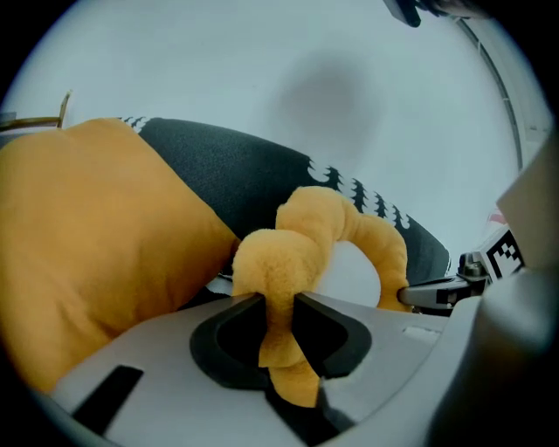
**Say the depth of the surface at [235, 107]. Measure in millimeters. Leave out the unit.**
249

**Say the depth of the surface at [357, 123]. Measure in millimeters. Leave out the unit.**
253

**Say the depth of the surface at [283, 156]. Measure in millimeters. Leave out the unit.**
246

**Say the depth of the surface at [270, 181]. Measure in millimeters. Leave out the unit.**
228

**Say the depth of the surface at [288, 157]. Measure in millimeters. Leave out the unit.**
247

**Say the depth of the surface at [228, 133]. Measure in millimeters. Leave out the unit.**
245

